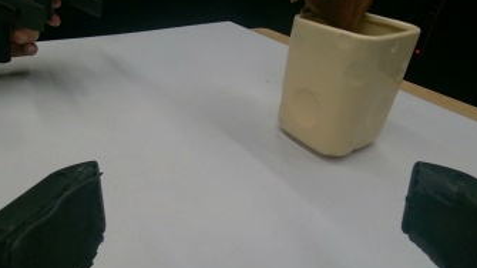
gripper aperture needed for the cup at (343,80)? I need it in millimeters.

98 mm.

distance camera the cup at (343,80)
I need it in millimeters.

232 mm.

